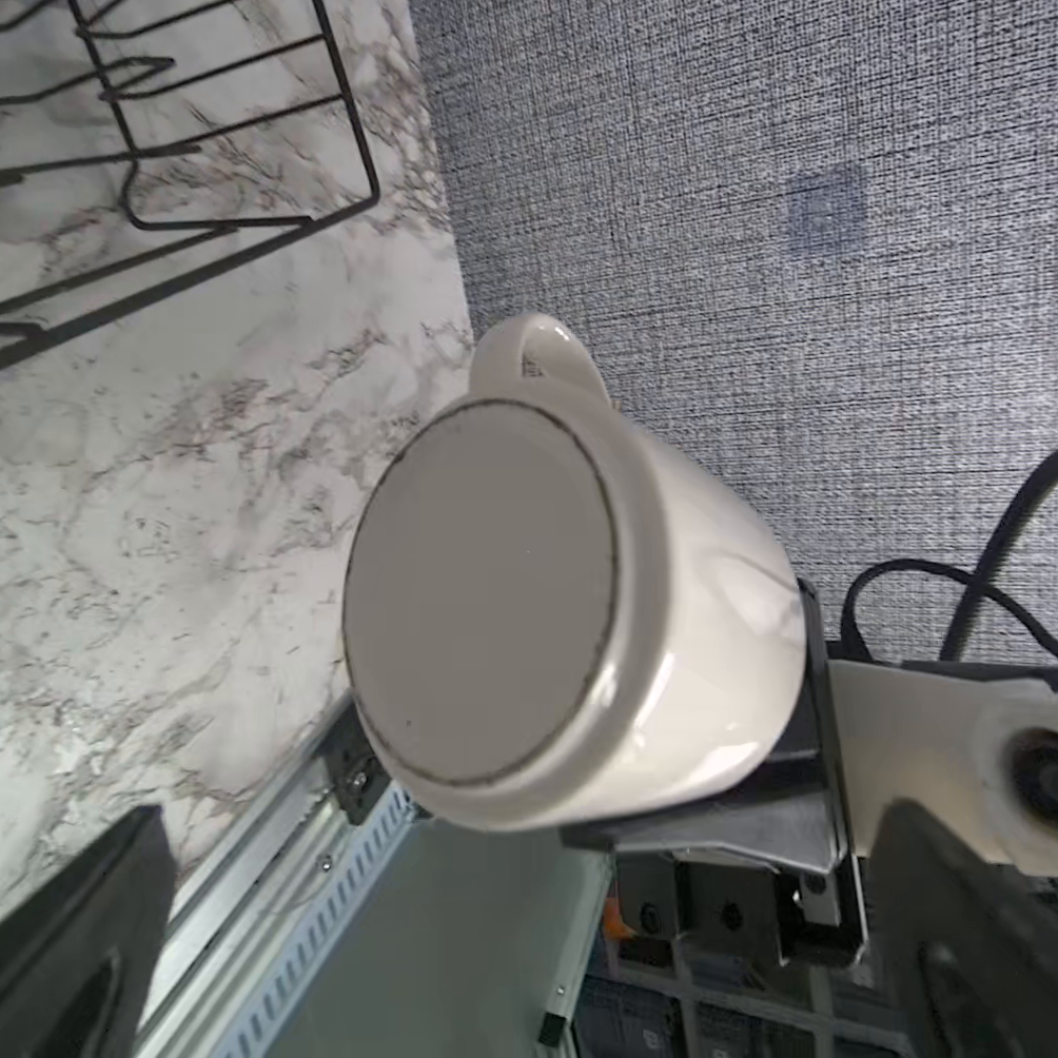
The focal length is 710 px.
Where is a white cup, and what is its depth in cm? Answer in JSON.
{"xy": [574, 612], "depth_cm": 11.8}
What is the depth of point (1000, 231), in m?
0.59
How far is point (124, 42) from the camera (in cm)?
37.2
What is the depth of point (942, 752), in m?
0.18
